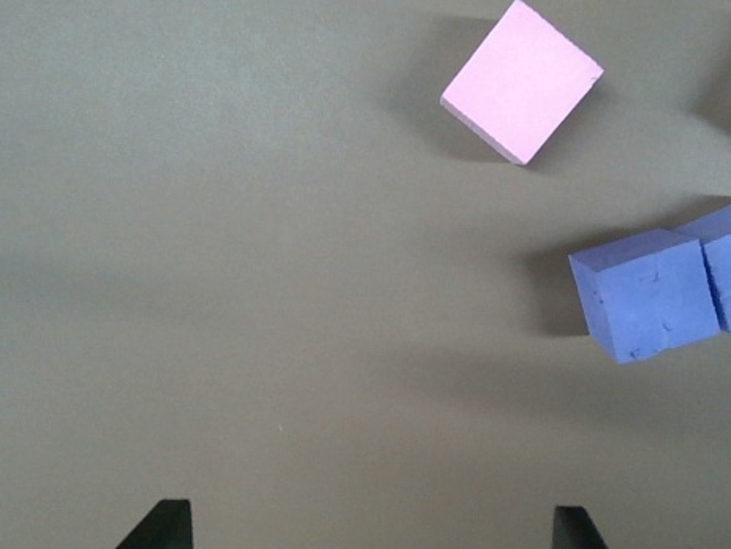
Printed on a clear overhead transparency and flipped over, which side of the purple block at (644, 285) would the pink block at (524, 79) show up on, left or right? -> right
A lid slides in horizontally and hides the pink block at (524, 79) only after hiding the purple block at (644, 285). From which side of the image does it enter: right or left? -> right
Reading the image line by line, starting at the top like a page of text, which of the pink block at (524, 79) or the purple block at (644, 285) comes later? -> the purple block
